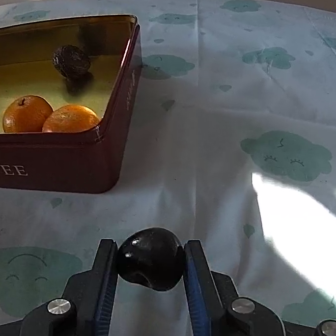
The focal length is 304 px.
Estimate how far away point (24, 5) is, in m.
0.474
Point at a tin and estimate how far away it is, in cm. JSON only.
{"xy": [14, 173], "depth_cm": 18.5}
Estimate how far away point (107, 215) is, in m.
0.182
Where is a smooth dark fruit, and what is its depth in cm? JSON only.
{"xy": [151, 263], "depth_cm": 11.0}
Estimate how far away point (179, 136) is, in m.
0.221
